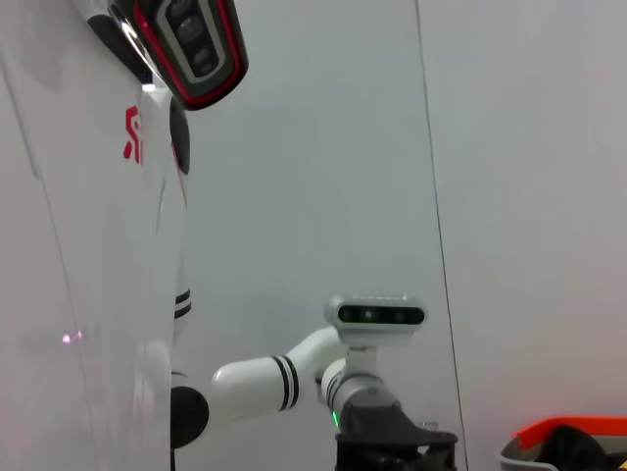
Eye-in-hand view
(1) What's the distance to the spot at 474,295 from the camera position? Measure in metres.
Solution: 0.852
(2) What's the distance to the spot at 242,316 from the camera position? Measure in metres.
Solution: 0.846
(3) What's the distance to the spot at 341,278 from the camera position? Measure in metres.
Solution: 0.855
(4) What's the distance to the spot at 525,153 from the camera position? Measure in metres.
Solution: 0.871
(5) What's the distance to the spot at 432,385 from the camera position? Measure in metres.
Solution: 0.841
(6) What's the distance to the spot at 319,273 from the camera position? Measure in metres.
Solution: 0.855
